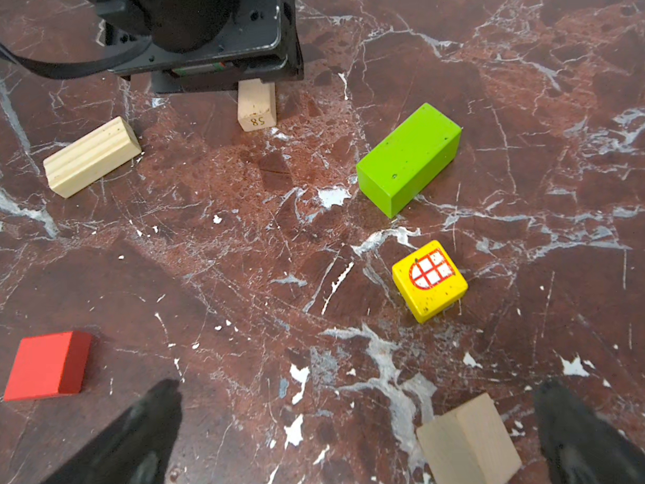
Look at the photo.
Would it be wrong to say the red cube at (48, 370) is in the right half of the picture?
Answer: yes
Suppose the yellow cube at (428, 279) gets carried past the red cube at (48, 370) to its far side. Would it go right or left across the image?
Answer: left
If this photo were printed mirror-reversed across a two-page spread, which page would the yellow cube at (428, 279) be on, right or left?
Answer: left
